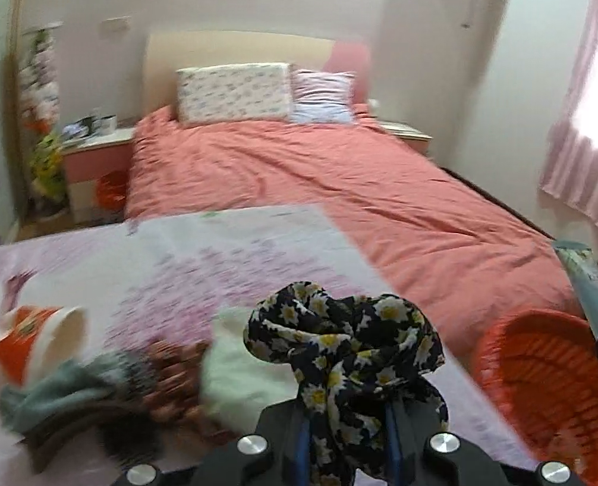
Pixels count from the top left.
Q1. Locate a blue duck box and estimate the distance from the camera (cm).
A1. I can't see the blue duck box here.

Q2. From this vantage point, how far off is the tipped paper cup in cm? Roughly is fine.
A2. In this image, the depth of the tipped paper cup is roughly 22 cm.

